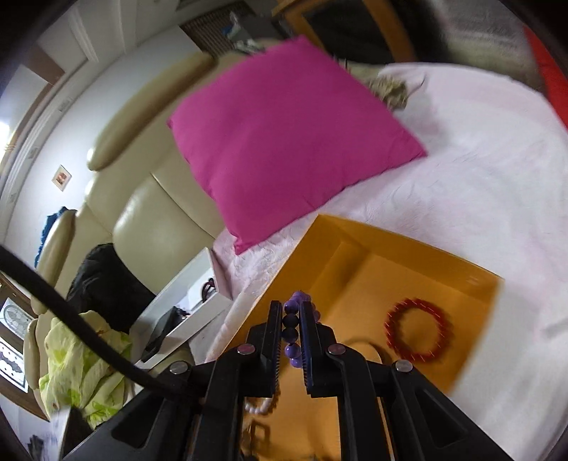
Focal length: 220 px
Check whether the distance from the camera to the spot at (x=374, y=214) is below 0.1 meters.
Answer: no
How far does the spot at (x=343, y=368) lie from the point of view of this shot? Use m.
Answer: Depth: 0.068 meters.
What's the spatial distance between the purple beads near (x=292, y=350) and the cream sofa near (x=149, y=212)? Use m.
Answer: 0.473 meters
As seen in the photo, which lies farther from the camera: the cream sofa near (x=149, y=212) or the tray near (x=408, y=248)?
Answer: I think the cream sofa.
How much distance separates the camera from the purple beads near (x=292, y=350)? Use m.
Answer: Roughly 0.115 meters from the viewpoint.
